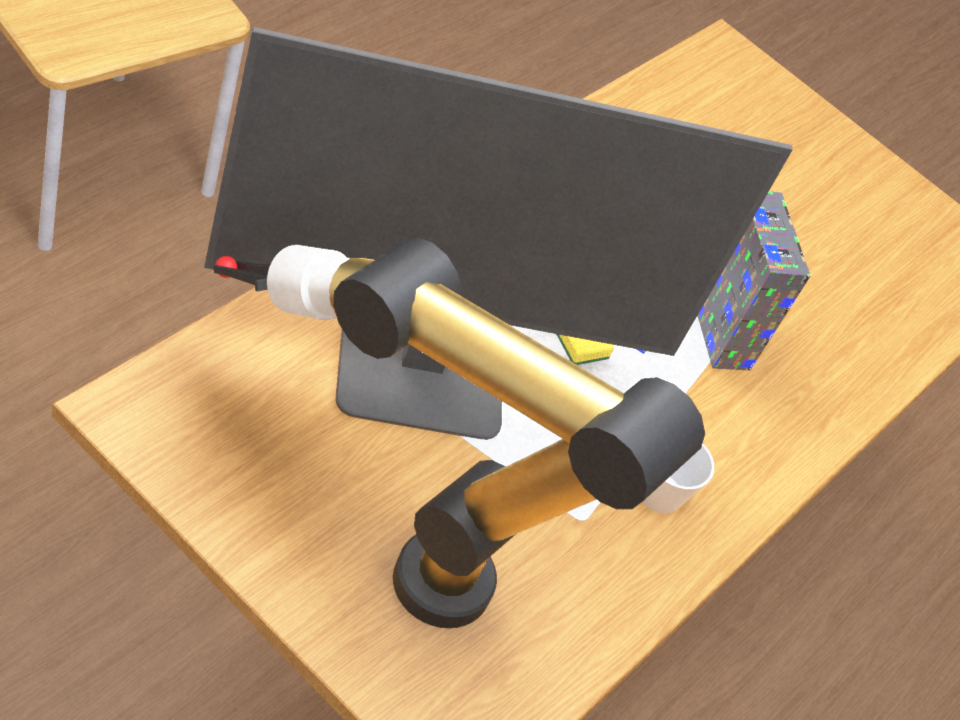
> the depth at the spot at (403, 514)?
6.4ft
> Please report the distance between the lens and the spot at (473, 231).
6.2ft
> Under 3ft from the camera, the box at (754, 289)?
No
> Give me the range from the camera to the spot at (726, 365).
7.4ft
